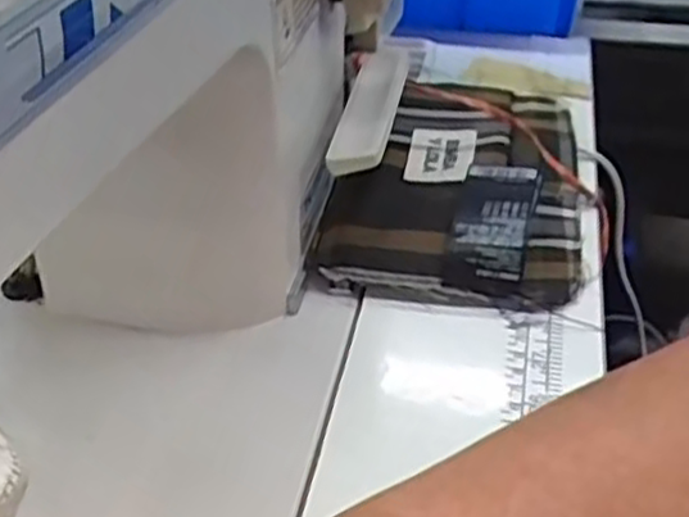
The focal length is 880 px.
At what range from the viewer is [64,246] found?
1.220ft

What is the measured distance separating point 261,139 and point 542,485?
6.50 inches

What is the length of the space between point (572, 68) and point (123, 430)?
0.416 meters

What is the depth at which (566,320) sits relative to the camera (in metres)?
0.389

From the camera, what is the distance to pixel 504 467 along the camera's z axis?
0.259 meters

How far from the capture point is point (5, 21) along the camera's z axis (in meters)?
0.169

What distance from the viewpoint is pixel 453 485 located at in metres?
0.253

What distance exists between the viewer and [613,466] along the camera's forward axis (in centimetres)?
25.8

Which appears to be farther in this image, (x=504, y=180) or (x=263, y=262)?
(x=504, y=180)

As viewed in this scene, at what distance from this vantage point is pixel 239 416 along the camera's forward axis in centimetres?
34.6

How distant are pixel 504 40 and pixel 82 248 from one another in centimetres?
39.8

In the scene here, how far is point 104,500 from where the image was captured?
31.9cm

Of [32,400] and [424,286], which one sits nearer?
[32,400]

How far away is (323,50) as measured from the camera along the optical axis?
407 mm

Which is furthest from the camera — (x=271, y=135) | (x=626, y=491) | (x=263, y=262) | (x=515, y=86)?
(x=515, y=86)

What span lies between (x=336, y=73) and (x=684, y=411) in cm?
24.0

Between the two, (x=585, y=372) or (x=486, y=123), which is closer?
(x=585, y=372)

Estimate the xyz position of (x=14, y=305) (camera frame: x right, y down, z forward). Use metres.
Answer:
(-0.150, 0.021, 0.402)

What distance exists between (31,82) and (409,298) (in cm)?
24.8

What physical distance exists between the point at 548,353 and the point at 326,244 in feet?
0.376

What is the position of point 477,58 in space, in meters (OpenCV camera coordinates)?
(0.095, -0.142, 0.622)

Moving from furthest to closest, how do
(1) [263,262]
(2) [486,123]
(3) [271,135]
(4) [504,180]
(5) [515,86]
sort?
(5) [515,86] → (2) [486,123] → (4) [504,180] → (1) [263,262] → (3) [271,135]

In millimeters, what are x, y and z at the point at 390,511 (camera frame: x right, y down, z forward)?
(13, 70, 245)
